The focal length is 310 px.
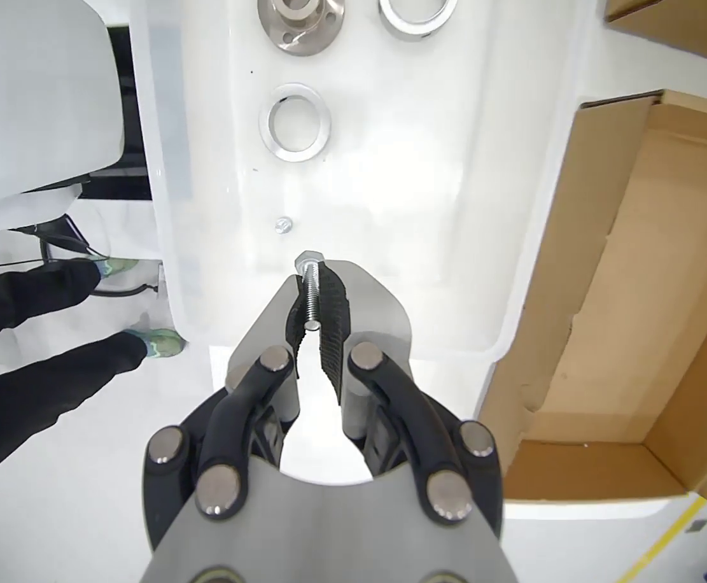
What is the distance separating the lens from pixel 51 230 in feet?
1.804

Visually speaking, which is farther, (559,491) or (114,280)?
(114,280)

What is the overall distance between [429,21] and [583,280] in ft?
0.617

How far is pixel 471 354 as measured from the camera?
7.21 inches

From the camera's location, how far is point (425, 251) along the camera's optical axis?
25.6 cm

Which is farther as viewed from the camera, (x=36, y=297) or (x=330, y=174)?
(x=36, y=297)

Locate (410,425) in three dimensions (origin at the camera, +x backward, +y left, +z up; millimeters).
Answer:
(-71, -12, -31)

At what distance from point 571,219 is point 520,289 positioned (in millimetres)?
86

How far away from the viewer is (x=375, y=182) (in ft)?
0.766

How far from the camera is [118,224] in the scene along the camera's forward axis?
1.978ft

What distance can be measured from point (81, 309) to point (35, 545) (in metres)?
2.015

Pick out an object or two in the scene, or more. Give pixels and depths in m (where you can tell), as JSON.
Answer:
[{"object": "rings", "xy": [294, 123]}, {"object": "tray", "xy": [428, 198], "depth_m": 0.238}, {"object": "silver bolt", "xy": [308, 295], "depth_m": 0.124}, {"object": "flange", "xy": [300, 6], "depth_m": 0.176}]

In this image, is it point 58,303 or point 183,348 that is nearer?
point 58,303

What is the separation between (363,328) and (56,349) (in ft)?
5.481

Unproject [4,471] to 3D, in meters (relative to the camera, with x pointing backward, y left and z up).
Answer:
(-1.463, 1.922, -1.005)

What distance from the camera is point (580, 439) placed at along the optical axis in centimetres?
33.3

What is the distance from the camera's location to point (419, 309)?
0.912 feet

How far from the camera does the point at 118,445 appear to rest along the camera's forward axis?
4.353ft
